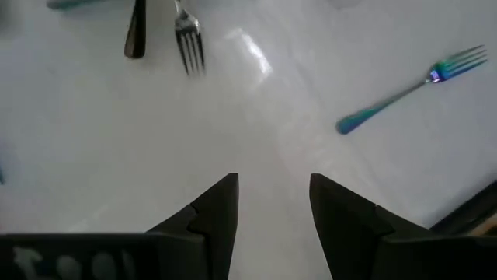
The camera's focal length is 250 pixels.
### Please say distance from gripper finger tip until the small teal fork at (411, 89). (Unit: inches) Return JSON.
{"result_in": 10.6}

